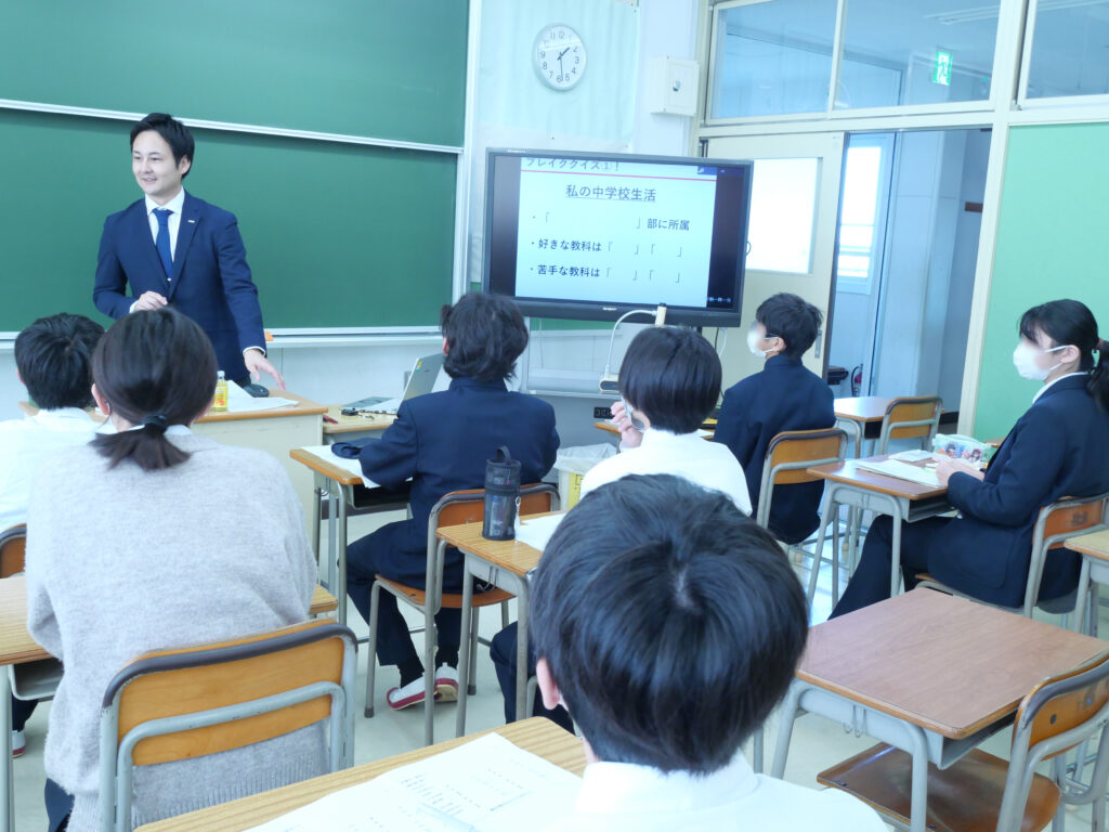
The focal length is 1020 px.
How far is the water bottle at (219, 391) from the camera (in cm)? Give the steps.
Opposite edges: (223, 371), (217, 411)
Real size ~ 13.8 cm
Apparent size = sqrt((223 - 217)**2 + (411 - 371)**2) = 40 px
Distance = focal length * real size / apparent size = 1020 * 13.8 / 40 = 351.9 cm
